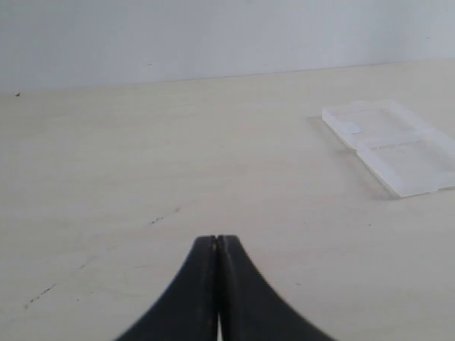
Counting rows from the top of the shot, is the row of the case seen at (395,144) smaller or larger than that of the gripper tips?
smaller

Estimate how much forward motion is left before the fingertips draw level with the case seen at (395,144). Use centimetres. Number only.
35.0

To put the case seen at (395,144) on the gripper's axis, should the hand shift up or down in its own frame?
down

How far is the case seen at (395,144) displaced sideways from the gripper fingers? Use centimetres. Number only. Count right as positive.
22.9

